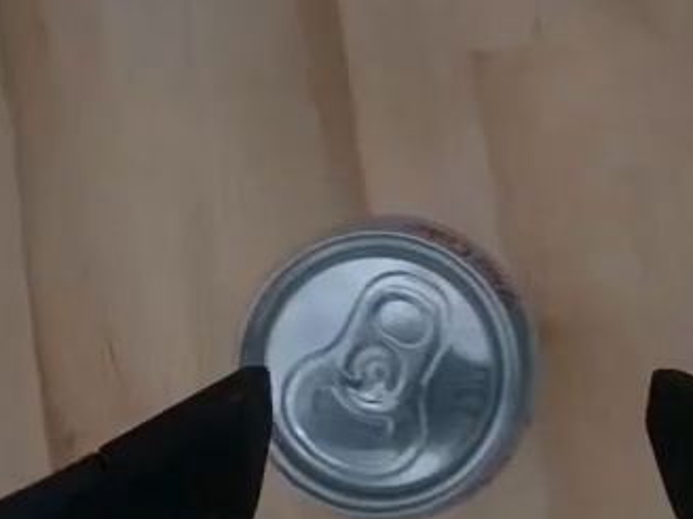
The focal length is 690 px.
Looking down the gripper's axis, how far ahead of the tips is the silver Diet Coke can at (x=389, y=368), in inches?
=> 0.7 inches.
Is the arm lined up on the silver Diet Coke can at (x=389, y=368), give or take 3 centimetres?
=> Yes.
